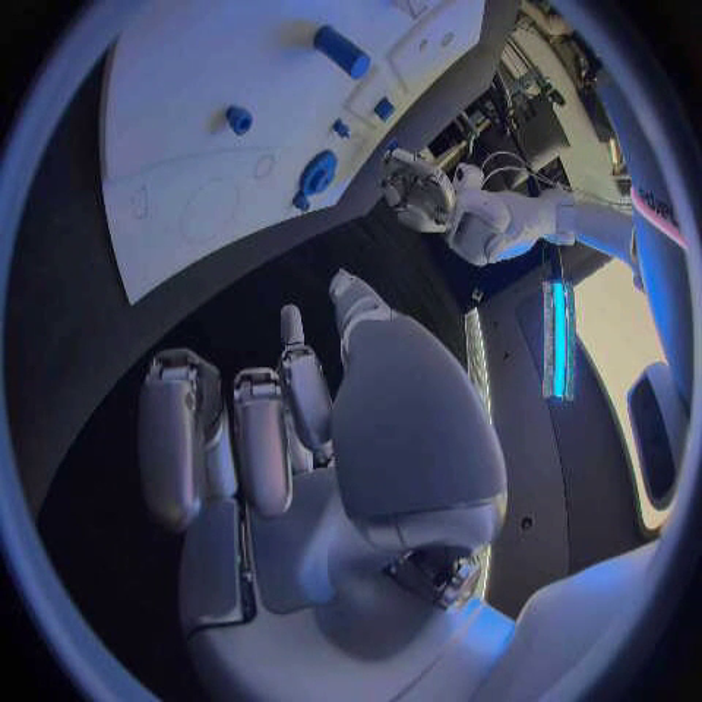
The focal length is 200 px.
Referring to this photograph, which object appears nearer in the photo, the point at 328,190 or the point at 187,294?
the point at 187,294

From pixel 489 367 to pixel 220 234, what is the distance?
2.479 metres

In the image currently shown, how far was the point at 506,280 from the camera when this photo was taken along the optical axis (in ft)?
7.155

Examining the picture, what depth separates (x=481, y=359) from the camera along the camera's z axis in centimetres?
202.1

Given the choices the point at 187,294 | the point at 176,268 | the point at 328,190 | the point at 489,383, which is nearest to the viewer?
the point at 176,268

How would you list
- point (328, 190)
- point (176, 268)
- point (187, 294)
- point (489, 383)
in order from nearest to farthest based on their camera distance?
point (176, 268)
point (187, 294)
point (328, 190)
point (489, 383)

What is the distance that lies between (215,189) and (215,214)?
26mm

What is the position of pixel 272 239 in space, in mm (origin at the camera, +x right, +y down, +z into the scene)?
(-130, -160, 315)

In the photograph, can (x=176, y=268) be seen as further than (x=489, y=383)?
No

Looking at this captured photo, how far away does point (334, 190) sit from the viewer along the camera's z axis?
32.8 cm

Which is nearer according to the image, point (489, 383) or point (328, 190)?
point (328, 190)

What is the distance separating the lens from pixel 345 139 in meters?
0.211

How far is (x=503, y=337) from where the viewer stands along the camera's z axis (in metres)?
1.897

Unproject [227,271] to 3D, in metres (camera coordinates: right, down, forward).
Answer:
(-0.180, -0.098, 0.259)

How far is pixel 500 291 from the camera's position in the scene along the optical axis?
2.247 m

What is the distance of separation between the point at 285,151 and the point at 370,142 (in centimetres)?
18.9

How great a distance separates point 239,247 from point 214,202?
0.118m

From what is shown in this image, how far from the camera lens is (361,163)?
311mm

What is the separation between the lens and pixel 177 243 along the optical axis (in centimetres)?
12.8

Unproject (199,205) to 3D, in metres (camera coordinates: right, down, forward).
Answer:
(-0.124, -0.099, 0.122)

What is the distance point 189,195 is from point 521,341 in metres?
2.592

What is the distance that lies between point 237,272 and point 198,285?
0.081 m

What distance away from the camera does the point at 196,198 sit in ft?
0.372
